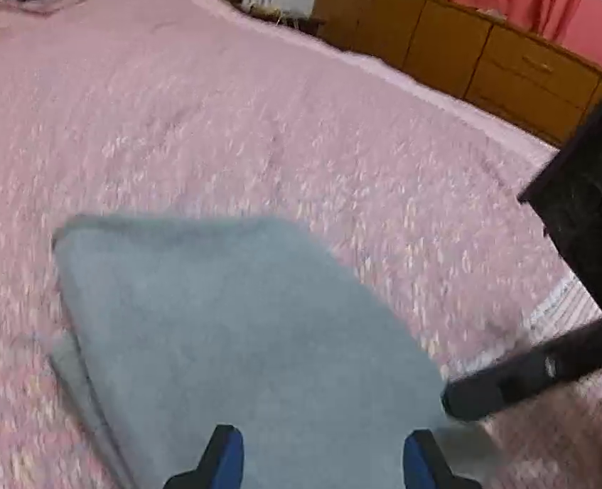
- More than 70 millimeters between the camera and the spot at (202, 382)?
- Yes
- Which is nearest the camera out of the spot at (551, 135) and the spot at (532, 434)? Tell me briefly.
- That would be the spot at (532, 434).
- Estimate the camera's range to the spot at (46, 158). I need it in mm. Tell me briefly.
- Its depth is about 341 millimeters.
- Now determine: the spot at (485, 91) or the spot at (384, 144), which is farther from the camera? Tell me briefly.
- The spot at (485, 91), I'd say.
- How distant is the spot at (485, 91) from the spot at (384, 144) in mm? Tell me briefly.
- My estimate is 1443 millimeters.
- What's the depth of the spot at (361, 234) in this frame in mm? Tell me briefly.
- Maybe 325 millimeters.
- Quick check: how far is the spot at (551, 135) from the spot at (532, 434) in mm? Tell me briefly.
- About 1612 millimeters apart.
